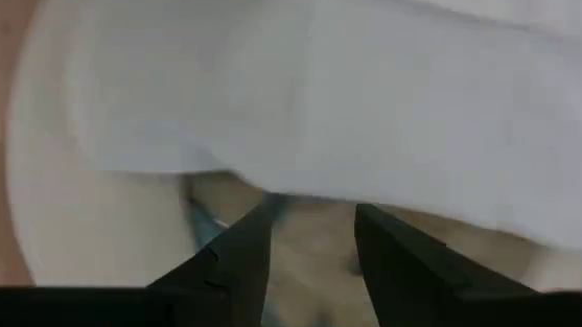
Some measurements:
Work out how far the beige-blue bowl seen at x=309, y=257 is from the camera's viewpoint.
[A] 42mm
[B] 194mm
[C] 90mm
[B]
What distance is the surface at x=106, y=121 from the camera at?
[A] 377mm
[B] 178mm
[C] 122mm
[D] 259mm
[B]
Let me know the depth of the surface at x=92, y=150.
[A] 363mm
[B] 178mm
[B]
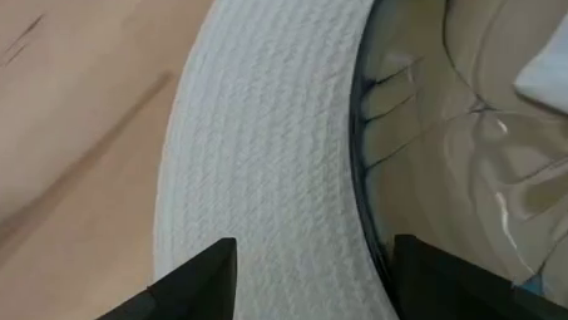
Work out how far the surface at x=74, y=213 is from the camera's viewpoint.
[A] 158mm
[B] 302mm
[A]
What distance is the surface at x=184, y=272 from the camera at?
[A] 79mm
[B] 115mm
[C] 168mm
[A]
Let me know the depth of the surface at x=49, y=25.
[A] 108mm
[B] 192mm
[B]
